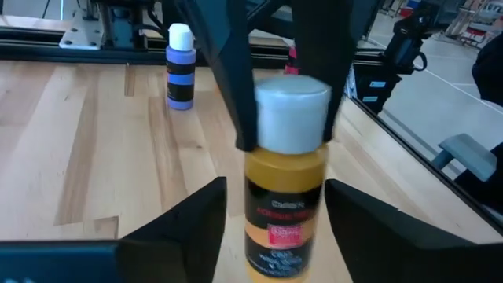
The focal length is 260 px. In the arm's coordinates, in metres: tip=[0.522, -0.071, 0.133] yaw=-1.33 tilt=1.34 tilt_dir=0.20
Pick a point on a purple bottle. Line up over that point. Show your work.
Purple bottle: pixel (180, 67)
Where the gripper would land: (277, 188)
Gap right in the image ≈ -0.093 m
Gap up in the image ≈ 0.211 m
Image right, in the arm's axes = (cos(yaw), sin(yaw)) = (cos(-1.33), sin(-1.33)) = (0.238, -0.971)
Image up, in the arm's axes = (-sin(yaw), cos(yaw)) = (0.971, 0.238)
Move = gap right * image right + gap up * image up = -0.093 * (0.238, -0.971) + 0.211 * (0.971, 0.238) = (0.183, 0.141) m
Target = tip + move = (0.522, -0.071) + (0.183, 0.141) = (0.705, 0.070) m
Length of the move = sqrt(0.183^2 + 0.141^2) = 0.231 m
Lined up already (within 0.02 m)? 0.231 >= 0.02, so no
